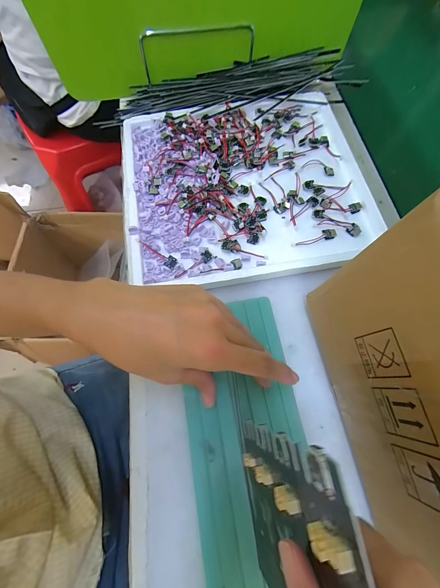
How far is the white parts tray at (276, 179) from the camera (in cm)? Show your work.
Edges: (123, 226), (387, 226)
Actual size ≈ 31.2 cm
Size in the image = 387 − 123 = 264 px
Focal length ≈ 250 px
Distance = focal length × actual size / size in the image = 250 × 31.2 / 264 = 29.5 cm
